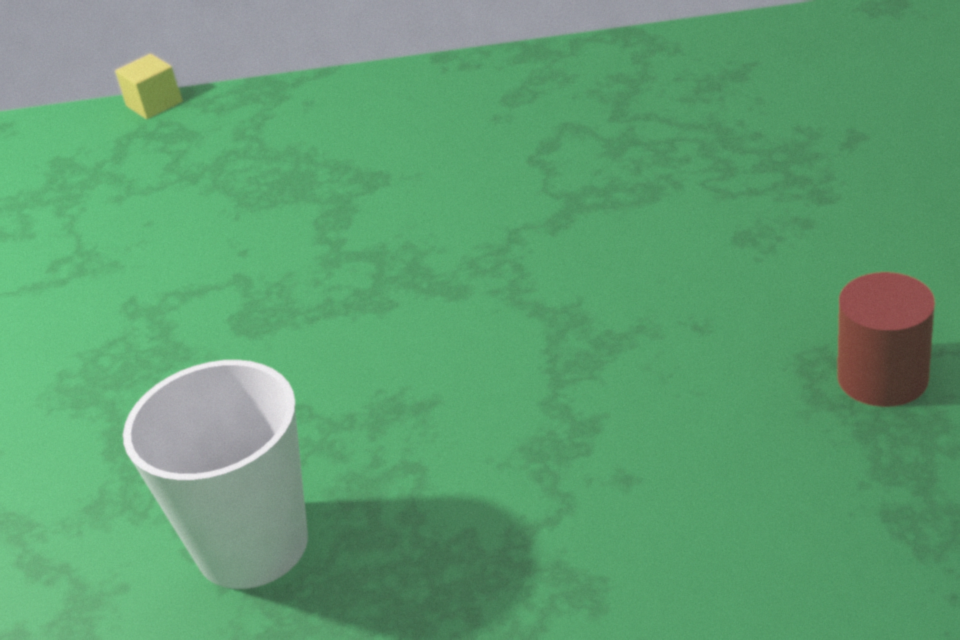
What is the depth value of the cylinder at pixel (885, 338)? Roughly is fine. Tell me briefly.
Answer: About 67 centimetres from the camera.
please estimate depth for the spot at pixel (159, 76)
Roughly is fine. Tell me briefly.
Answer: Looks like 98 centimetres.
What depth would a depth sensor at the camera report for the cup at pixel (236, 502)? Roughly is fine. Tell me briefly.
Answer: It's 61 centimetres away.
how much further back is the cube at pixel (149, 86) compared to the spot at pixel (183, 524)
Roughly is fine. Tell me briefly.
Answer: That's about 35 centimetres.
The spot at pixel (548, 571) — depth? Roughly is fine. Tell me briefly.
Answer: Close to 64 centimetres.
From the camera's point of view, is the spot at pixel (853, 237) or the spot at pixel (181, 451) farther away? Tell me briefly.
Answer: Probably the spot at pixel (853, 237).
Which of the spot at pixel (234, 535) and the spot at pixel (754, 283) is at the greater distance from the camera? Tell me briefly.
Answer: The spot at pixel (754, 283) is the more distant one.
